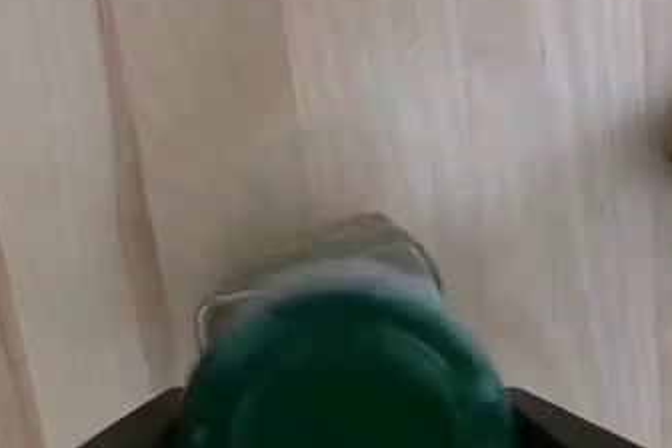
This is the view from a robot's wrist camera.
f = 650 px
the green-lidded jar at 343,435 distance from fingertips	2 cm
